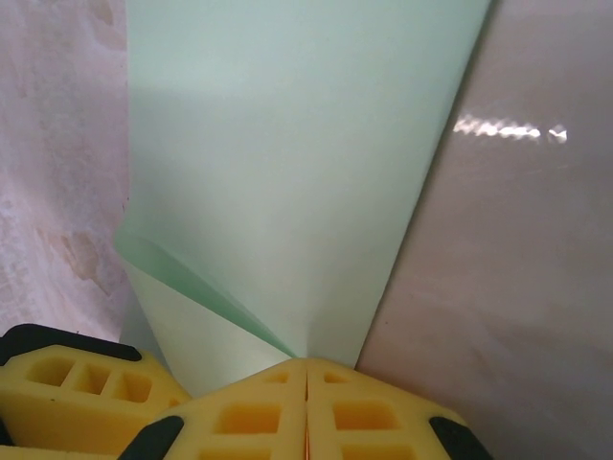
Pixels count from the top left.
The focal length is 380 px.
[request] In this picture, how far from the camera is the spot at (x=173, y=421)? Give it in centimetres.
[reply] 6.2cm
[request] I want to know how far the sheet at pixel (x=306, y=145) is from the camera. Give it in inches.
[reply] 3.0in
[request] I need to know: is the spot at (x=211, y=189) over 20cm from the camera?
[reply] no
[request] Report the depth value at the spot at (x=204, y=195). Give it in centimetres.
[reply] 10.3cm
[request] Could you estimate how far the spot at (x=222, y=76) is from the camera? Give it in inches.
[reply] 3.4in
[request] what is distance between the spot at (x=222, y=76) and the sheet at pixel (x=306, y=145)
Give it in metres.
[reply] 0.028m
